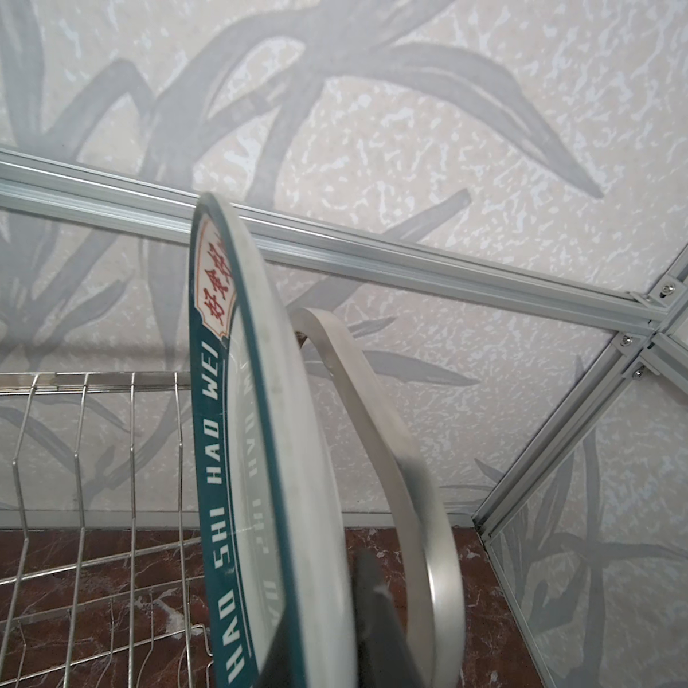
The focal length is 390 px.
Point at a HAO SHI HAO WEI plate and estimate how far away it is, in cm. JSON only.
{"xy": [261, 405], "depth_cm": 6.9}
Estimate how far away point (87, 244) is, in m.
0.319
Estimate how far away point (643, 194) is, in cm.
36.9
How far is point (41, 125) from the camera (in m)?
0.268
